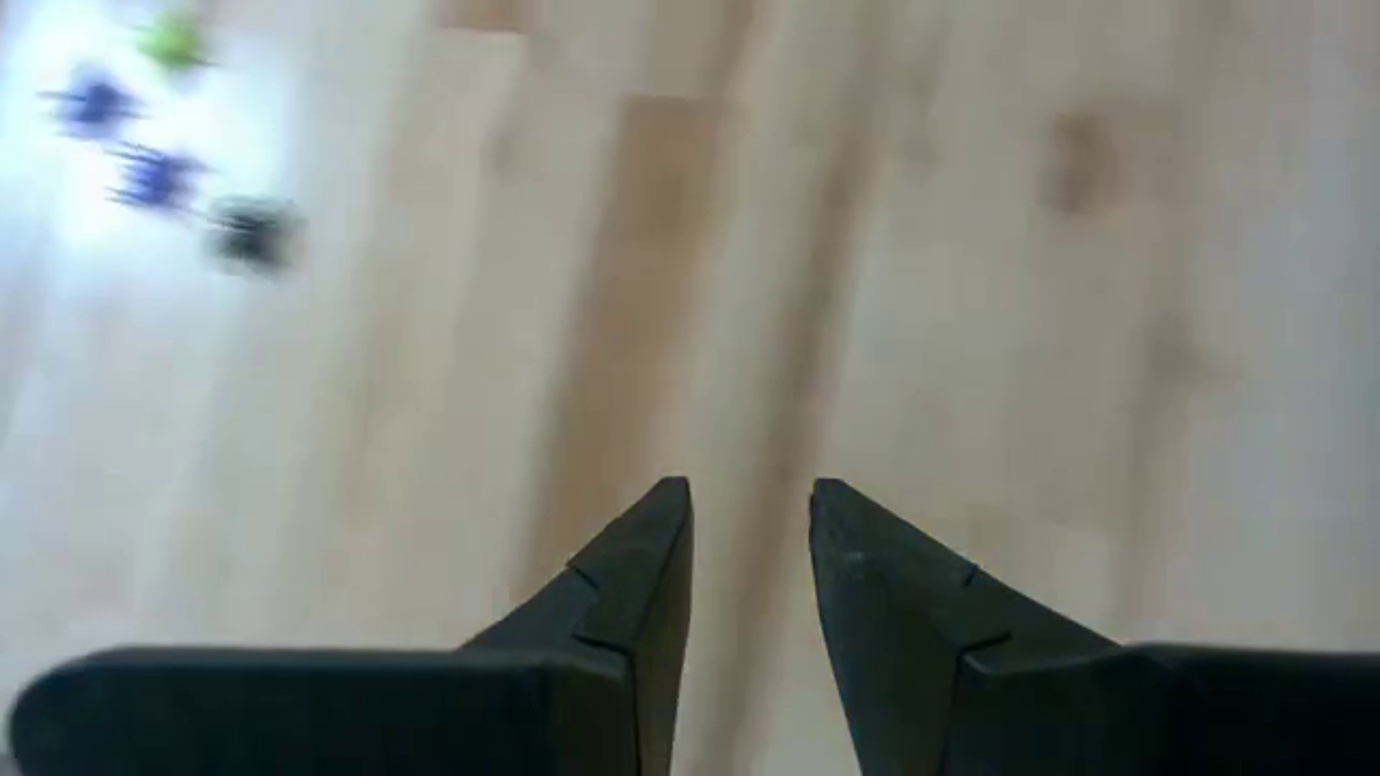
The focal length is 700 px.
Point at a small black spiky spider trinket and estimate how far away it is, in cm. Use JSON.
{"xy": [251, 223], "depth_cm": 26.4}
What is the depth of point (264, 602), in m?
0.243
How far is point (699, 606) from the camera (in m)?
0.216
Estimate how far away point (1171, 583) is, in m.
0.194
